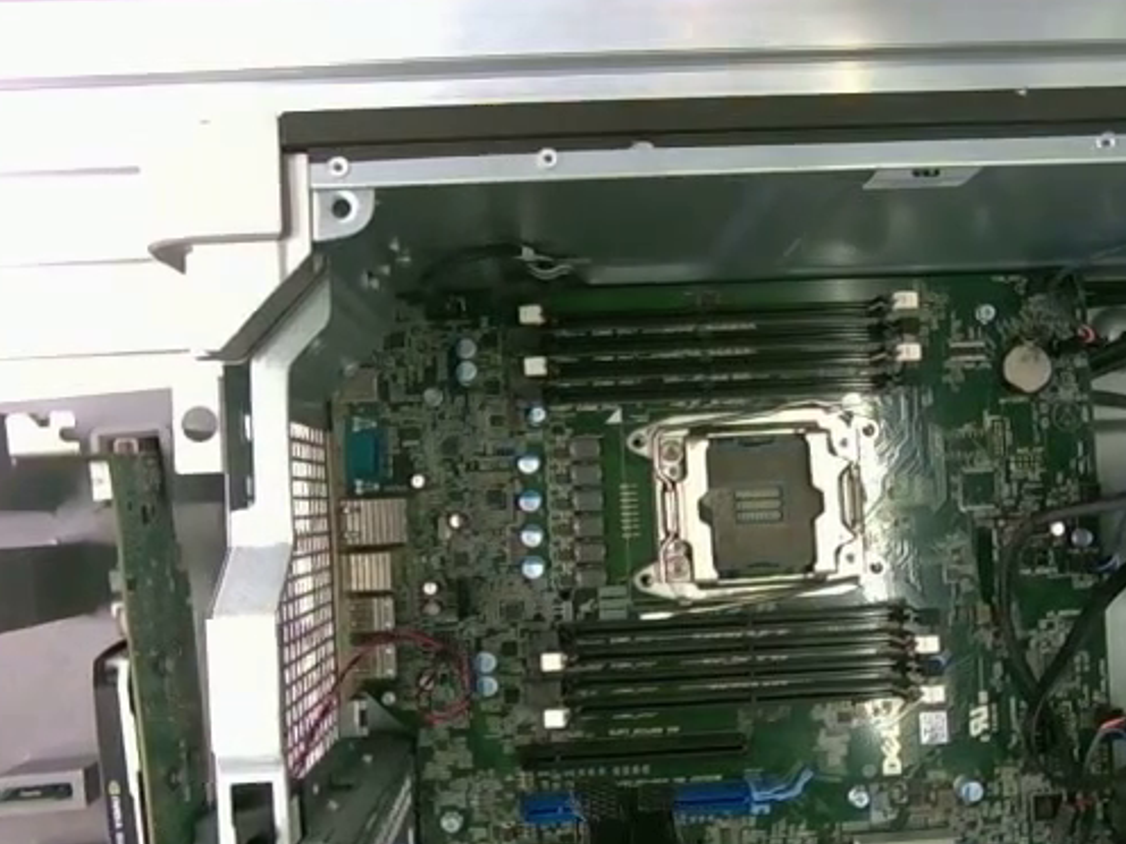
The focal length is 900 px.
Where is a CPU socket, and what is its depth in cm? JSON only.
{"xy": [761, 491], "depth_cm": 36.0}
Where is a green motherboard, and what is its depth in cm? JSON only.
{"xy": [802, 668], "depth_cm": 35.9}
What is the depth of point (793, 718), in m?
0.36
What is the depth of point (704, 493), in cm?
35.9
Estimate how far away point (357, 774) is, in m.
0.31
